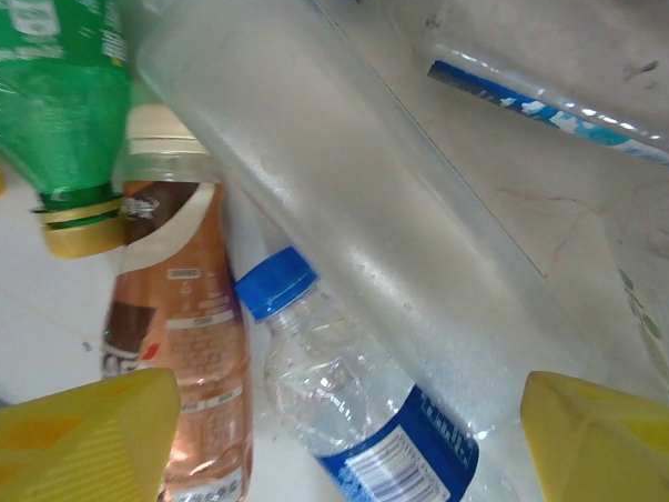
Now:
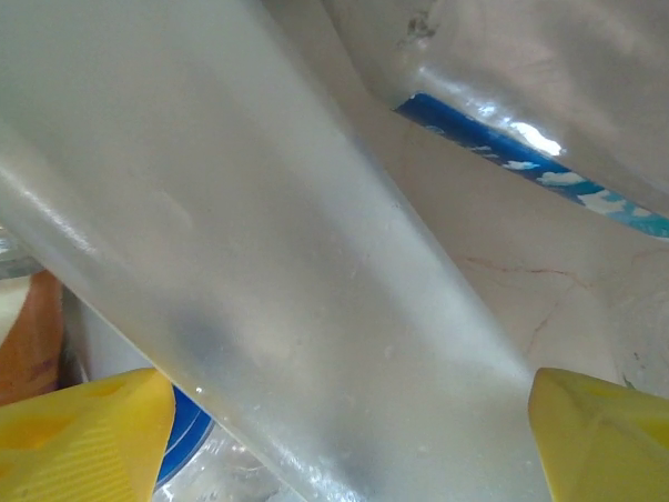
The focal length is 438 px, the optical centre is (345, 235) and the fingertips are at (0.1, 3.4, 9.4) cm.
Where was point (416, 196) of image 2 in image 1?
[455, 141]
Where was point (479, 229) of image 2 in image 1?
[505, 166]
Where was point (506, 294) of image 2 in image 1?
[531, 219]
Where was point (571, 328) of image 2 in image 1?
[587, 247]
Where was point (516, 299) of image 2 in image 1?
[539, 222]
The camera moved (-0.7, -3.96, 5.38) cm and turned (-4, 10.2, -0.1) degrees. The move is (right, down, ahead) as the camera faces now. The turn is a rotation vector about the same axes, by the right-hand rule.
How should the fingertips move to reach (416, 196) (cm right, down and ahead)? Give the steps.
In image 1: (455, 141)
Lens distortion: small
Without the rotation = (455, 141) rotated by (4, -10.2, 0.1) degrees = (376, 112)
Parallax in y = 112 - 196 = -84 px
Pixels from centre = 112 - 235 = -123 px
Depth = (focal length * move down - pixels from centre * move ahead) / parallax = (438 * (-3.96) - (-123) * 5.38) / (-84) = (-1734.48 - (-661.74)) / (-84) = -1072.74 / (-84) = 12.8 cm
Right of the camera = (x - centre x) * depth / focal length = (416 - 345) * 12.8 / 438 = 2.1 cm
Down from the camera = (y - centre y) * depth / focal length = (196 - 235) * 12.8 / 438 = -1.1 cm
Offset = (right, down, depth) - fingertips = (2.1, -1.1, 12.8) - (0.1, 3.4, 9.4) = (2.0, -4.5, 3.4) cm
Between the fingers? no
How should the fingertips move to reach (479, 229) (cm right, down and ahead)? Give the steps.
In image 1: (505, 166)
Lens distortion: small
Without the rotation = (505, 166) rotated by (4, -10.2, 0.1) degrees = (423, 138)
Parallax in y = 138 - 229 = -91 px
Pixels from centre = 138 - 235 = -97 px
Depth = (focal length * move down - pixels from centre * move ahead) / parallax = (438 * (-3.96) - (-97) * 5.38) / (-91) = (-1734.48 - (-521.86)) / (-91) = -1212.62 / (-91) = 13.3 cm
Right of the camera = (x - centre x) * depth / focal length = (479 - 345) * 13.3 / 438 = 4.1 cm
Down from the camera = (y - centre y) * depth / focal length = (229 - 235) * 13.3 / 438 = -0.2 cm
Offset = (right, down, depth) - fingertips = (4.1, -0.2, 13.3) - (0.1, 3.4, 9.4) = (4.0, -3.6, 3.9) cm
Between the fingers? no
